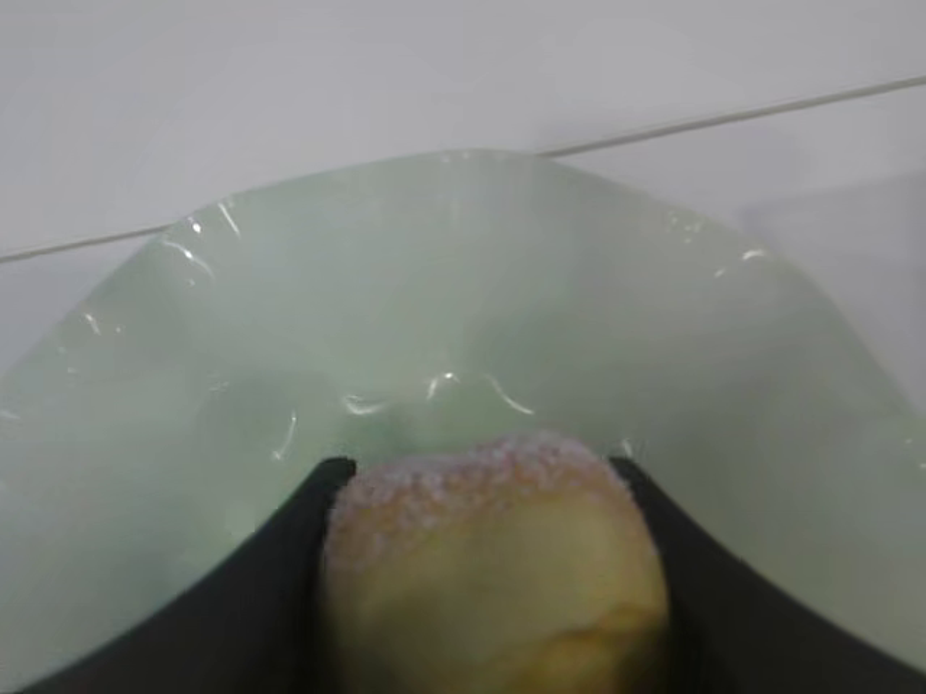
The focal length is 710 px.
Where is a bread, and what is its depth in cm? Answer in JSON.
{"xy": [494, 570], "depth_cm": 7.8}
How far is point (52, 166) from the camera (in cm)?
24.6
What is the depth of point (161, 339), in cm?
17.1
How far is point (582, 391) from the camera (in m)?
0.199
